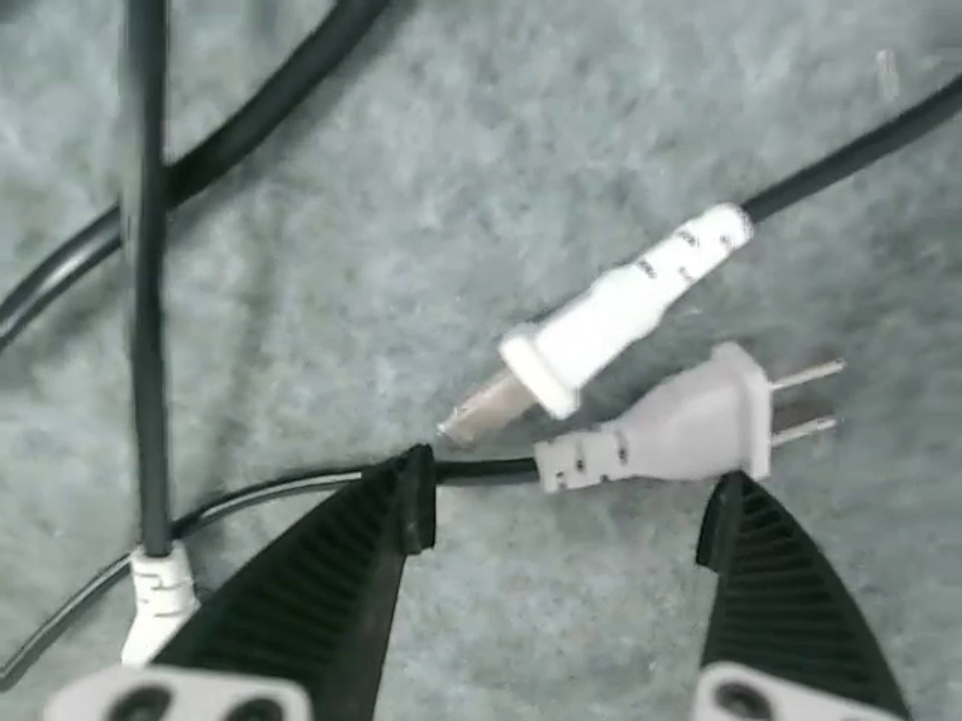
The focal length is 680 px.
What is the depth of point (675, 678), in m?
0.145
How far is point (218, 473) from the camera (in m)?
0.126
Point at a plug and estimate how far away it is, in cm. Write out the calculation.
Position in the image: (698, 419)
Edges: (685, 371), (691, 480)
Size in pixels = sqrt((691 - 685)**2 + (480 - 371)**2) = 109 px
Real size ~ 1.9 cm
Distance from the camera = focal length * real size / size in pixels = 680 * 1.9 / 109 = 11.9 cm
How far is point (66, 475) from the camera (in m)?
0.128
